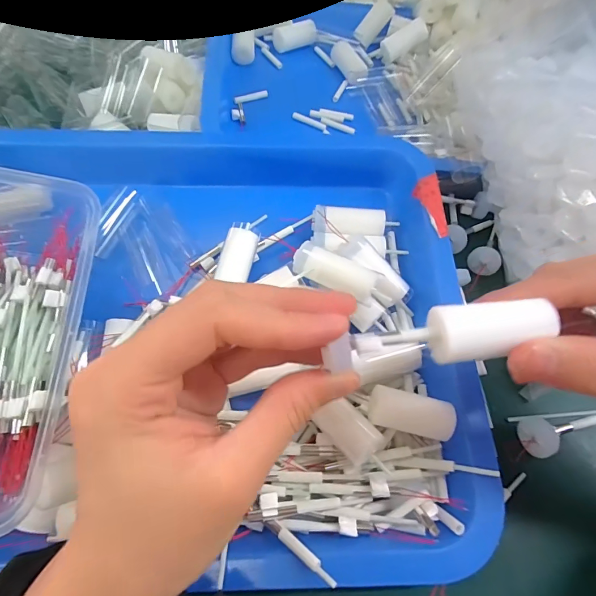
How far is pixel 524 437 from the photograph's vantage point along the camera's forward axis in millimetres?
217

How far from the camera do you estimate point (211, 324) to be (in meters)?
0.110

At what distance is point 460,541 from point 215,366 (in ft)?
0.448

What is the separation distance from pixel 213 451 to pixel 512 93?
0.295 meters

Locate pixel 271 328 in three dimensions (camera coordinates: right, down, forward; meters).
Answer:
(-0.008, 0.009, 0.114)

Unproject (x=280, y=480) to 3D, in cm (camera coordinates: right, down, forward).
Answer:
(-0.9, 9.2, 19.4)

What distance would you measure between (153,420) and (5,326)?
0.430ft

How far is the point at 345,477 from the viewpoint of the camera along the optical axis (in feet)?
0.637

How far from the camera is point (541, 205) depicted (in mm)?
240

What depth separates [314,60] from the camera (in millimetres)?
376

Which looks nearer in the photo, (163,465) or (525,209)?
(163,465)

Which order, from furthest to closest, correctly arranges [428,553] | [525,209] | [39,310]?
[525,209] > [39,310] > [428,553]

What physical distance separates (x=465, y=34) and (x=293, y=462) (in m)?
0.387

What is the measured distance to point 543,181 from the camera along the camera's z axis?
0.783 feet

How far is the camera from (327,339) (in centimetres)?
12.0

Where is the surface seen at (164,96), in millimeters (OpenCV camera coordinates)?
(-116, -176, 335)

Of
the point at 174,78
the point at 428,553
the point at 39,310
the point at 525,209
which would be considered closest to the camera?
the point at 428,553

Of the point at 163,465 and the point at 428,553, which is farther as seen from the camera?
the point at 428,553

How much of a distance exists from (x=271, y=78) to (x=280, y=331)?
32.2cm

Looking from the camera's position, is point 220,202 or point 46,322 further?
point 220,202

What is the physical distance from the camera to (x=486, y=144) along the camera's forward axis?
0.269 meters

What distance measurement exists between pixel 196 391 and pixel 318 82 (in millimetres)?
326

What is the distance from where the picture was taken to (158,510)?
0.363 ft
